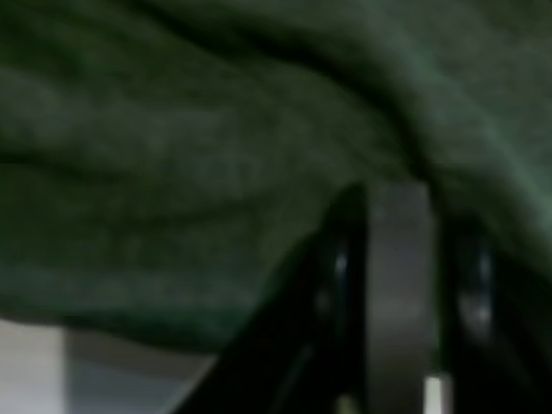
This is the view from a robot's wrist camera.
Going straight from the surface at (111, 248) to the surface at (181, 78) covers 35 millimetres.
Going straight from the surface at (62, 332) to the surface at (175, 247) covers 34 millimetres.
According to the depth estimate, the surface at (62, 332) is 164 millimetres from the camera.
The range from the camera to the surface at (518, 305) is 82 millimetres.
